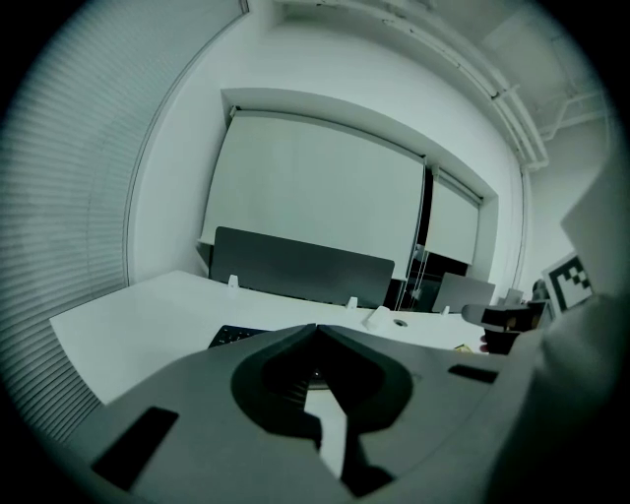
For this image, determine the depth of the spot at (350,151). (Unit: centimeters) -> around 75.1 centimeters
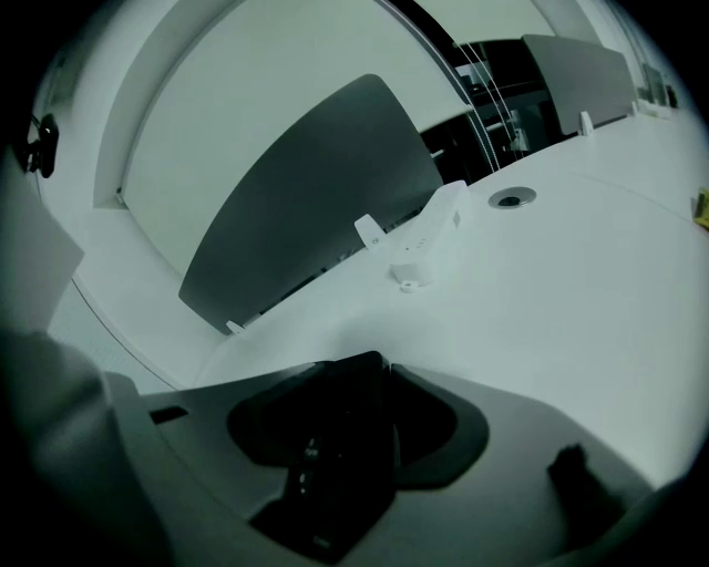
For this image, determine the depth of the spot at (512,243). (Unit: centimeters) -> around 13.5 centimeters
